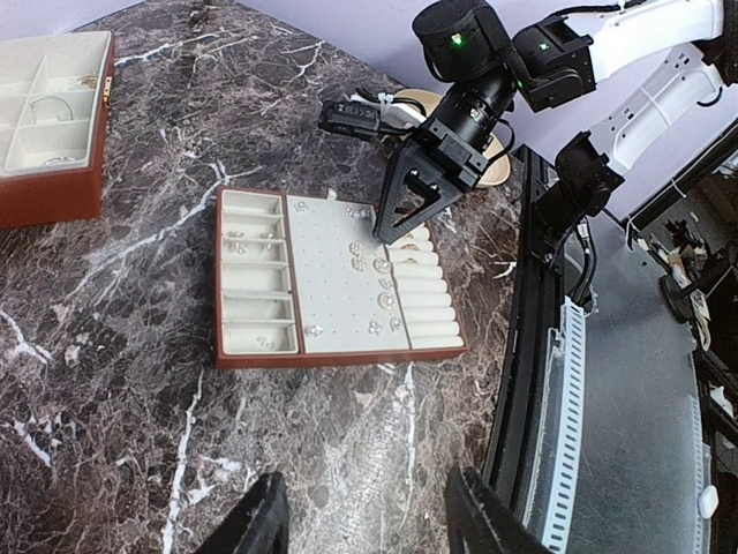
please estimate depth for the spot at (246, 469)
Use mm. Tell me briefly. Roughly 239 millimetres.
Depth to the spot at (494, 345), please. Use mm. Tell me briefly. Approximately 385 millimetres.
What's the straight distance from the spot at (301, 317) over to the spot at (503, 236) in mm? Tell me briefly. About 316 millimetres.
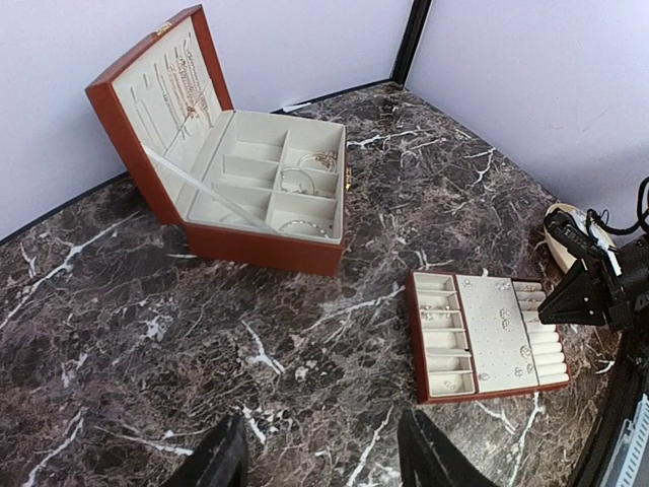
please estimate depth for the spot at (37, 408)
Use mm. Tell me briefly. Roughly 251 millimetres.
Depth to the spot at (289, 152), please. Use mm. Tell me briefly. Approximately 522 millimetres.
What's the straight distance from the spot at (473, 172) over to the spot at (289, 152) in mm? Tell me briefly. About 332 millimetres.
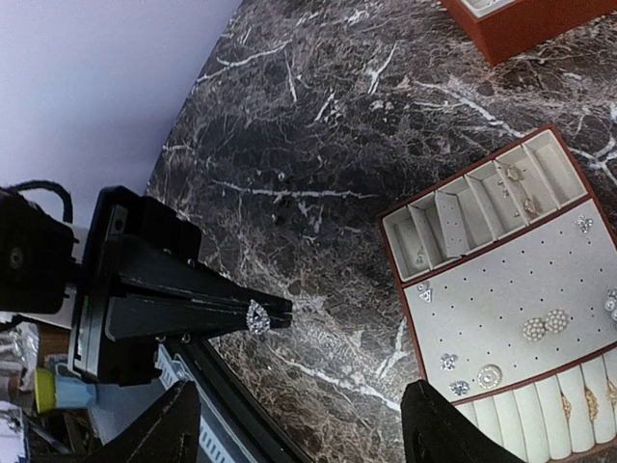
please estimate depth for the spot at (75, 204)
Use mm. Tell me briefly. Roughly 603 millimetres.
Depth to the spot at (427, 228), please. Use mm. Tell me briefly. Approximately 232 millimetres.
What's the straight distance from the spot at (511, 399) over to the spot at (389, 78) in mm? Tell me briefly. About 304 millimetres.
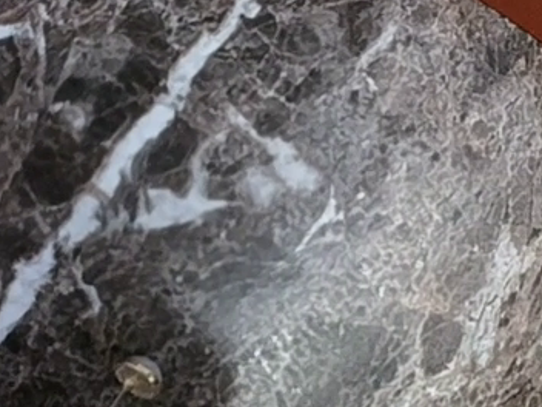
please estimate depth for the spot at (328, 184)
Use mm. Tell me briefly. Roughly 128 millimetres.
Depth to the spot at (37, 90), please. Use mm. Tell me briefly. Approximately 105 millimetres.
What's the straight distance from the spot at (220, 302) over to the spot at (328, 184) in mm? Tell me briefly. About 38 millimetres.
